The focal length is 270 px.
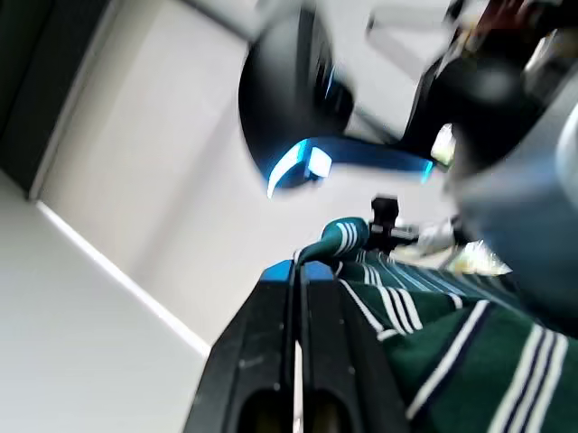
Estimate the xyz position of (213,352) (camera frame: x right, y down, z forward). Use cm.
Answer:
(-1.8, 2.7, 6.3)

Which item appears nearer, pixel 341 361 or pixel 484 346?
pixel 341 361

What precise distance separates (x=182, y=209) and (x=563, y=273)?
43.97 inches

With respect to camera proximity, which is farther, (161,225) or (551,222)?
(161,225)

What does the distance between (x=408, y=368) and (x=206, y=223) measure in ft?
3.508

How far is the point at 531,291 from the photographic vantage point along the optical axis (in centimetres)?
14.8

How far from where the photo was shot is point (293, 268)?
9.2cm

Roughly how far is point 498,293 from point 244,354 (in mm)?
166

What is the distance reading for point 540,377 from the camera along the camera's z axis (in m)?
0.076

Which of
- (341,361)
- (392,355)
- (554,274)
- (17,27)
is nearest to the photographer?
(341,361)

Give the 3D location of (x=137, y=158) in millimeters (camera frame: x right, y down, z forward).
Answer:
(-626, -311, 1103)

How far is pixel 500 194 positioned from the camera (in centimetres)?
16.0

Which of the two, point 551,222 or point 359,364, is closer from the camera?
point 359,364

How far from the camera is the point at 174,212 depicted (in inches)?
43.14

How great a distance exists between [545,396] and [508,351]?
0.014m

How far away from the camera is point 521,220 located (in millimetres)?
154

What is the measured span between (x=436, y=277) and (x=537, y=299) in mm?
51

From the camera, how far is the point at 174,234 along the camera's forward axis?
43.50 inches

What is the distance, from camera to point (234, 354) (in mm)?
61

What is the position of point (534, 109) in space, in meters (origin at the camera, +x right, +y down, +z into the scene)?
(0.134, -0.070, 0.151)

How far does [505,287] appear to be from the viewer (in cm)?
16.9

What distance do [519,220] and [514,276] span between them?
1.25 inches

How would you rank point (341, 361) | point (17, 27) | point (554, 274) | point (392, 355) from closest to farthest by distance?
point (341, 361), point (392, 355), point (554, 274), point (17, 27)
